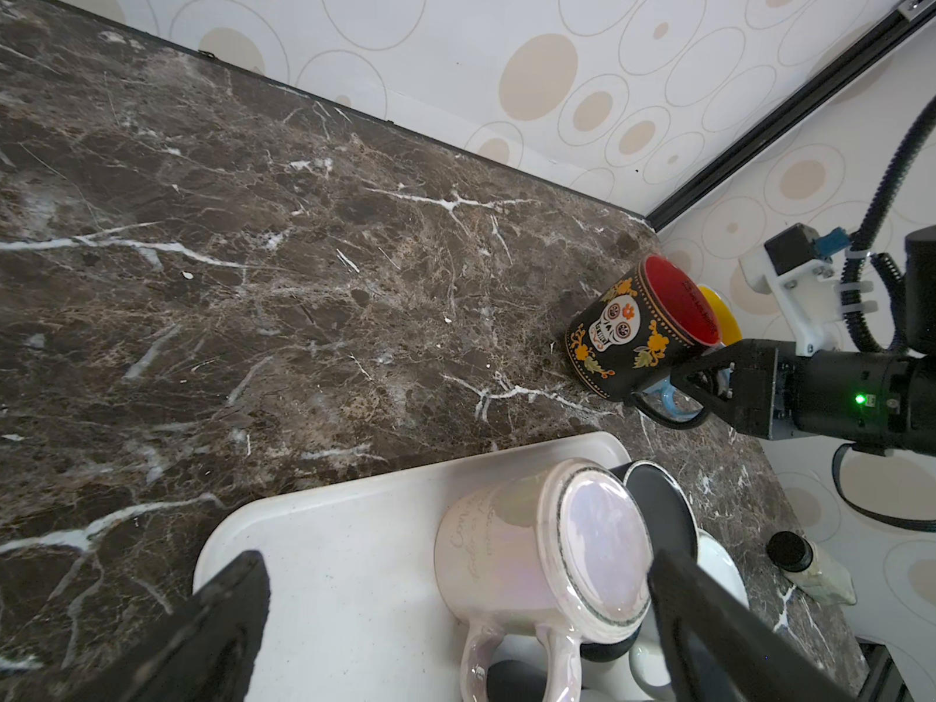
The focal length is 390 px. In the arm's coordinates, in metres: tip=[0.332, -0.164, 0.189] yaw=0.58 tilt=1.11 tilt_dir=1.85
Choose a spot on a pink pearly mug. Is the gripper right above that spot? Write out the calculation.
Pink pearly mug: at (512, 559)
Spot straight below the gripper: (299, 604)
Gap right in the picture ≈ 0.086 m
Gap up in the picture ≈ 0.016 m
Picture right, in the arm's axes = (cos(yaw), sin(yaw)) = (cos(0.58), sin(0.58)) = (0.836, 0.548)
Picture up, in the arm's axes = (-sin(yaw), cos(yaw)) = (-0.548, 0.836)
Move = gap right × picture right + gap up × picture up = 0.086 × (0.836, 0.548) + 0.016 × (-0.548, 0.836) = (0.063, 0.061) m
Goal = tip + move = (0.332, -0.164) + (0.063, 0.061) = (0.395, -0.103) m
Distance to move = √(0.063² + 0.061²) = 0.088 m
Lined up (within 0.02 m)? 0.088 ≥ 0.02, so no
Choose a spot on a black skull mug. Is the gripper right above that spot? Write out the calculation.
Black skull mug: at (628, 334)
Spot straight below the gripper: (299, 604)
Gap right in the picture ≈ 0.241 m
Gap up in the picture ≈ 0.203 m
Picture right, in the arm's axes = (cos(yaw), sin(yaw)) = (cos(0.58), sin(0.58)) = (0.836, 0.548)
Picture up, in the arm's axes = (-sin(yaw), cos(yaw)) = (-0.548, 0.836)
Move = gap right × picture right + gap up × picture up = 0.241 × (0.836, 0.548) + 0.203 × (-0.548, 0.836) = (0.090, 0.302) m
Goal = tip + move = (0.332, -0.164) + (0.090, 0.302) = (0.422, 0.138) m
Distance to move = √(0.090² + 0.302²) = 0.315 m
Lined up (within 0.02 m)? 0.315 ≥ 0.02, so no
